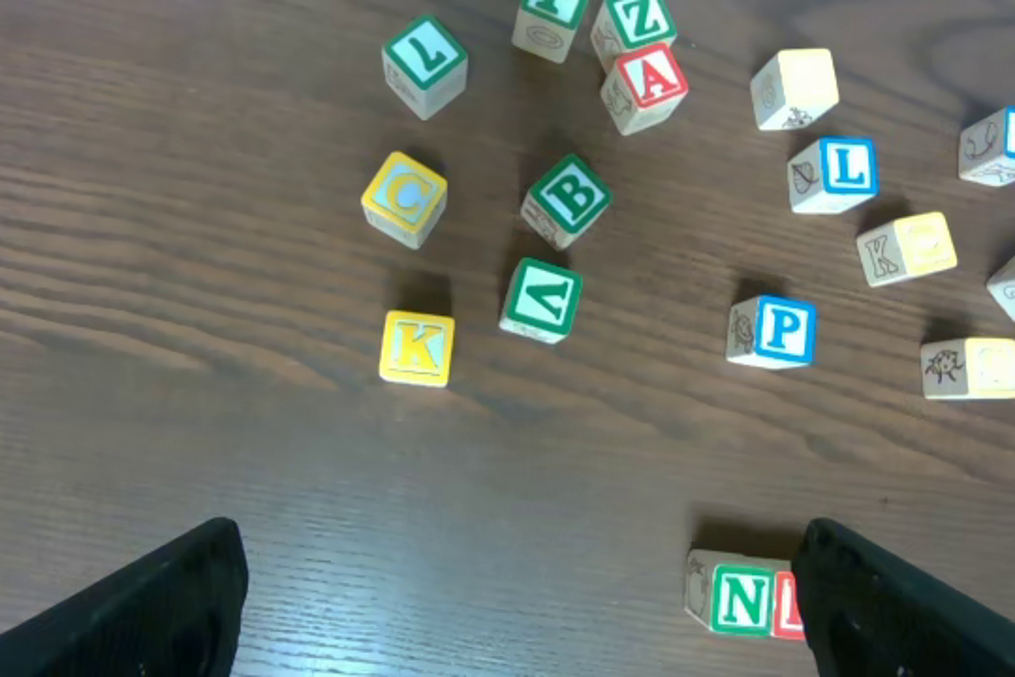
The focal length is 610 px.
> the yellow-topped cube near (418,337), width
No need to be exact. Reply in plain English.
Approximately 1 inch.
> Determine whether the wooden cube near (794,87) or the yellow-topped cube near (418,337) is closer to the camera. Reply in plain English.
I'd say the yellow-topped cube.
> I'd like the distance from the camera to the block near (1006,147). No need to be exact. Reply in plain English.
The block near (1006,147) sits about 13 inches away.
> The yellow-topped cube near (418,337) is how far from the wooden cube near (794,87)? No need to be exact. Reply in plain English.
9 inches
